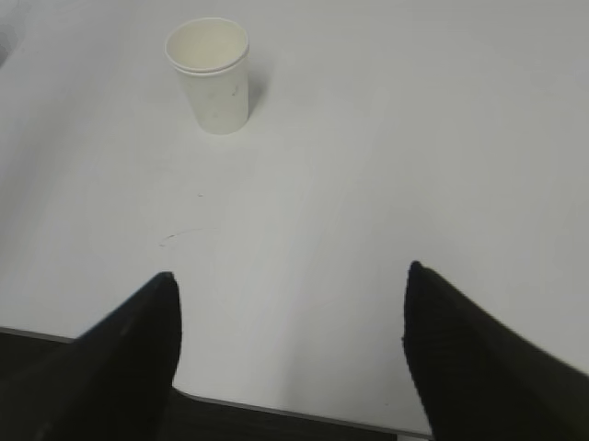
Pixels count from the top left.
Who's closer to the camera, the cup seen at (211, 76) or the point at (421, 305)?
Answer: point at (421, 305)
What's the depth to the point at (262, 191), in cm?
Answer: 41.6
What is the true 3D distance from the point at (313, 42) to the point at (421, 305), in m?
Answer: 0.481
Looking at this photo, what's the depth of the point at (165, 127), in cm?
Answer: 46.3
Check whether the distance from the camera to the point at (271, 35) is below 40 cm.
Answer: No.
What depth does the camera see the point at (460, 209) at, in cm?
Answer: 40.4
